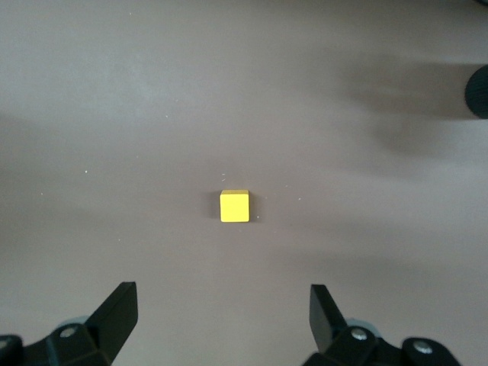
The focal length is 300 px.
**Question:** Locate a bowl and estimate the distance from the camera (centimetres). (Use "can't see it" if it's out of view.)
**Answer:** can't see it

**Question:** Locate a yellow block and estimate the distance from the camera (centimetres). (Use "can't see it" if it's out of view.)
**Answer:** (234, 206), 52.1 cm

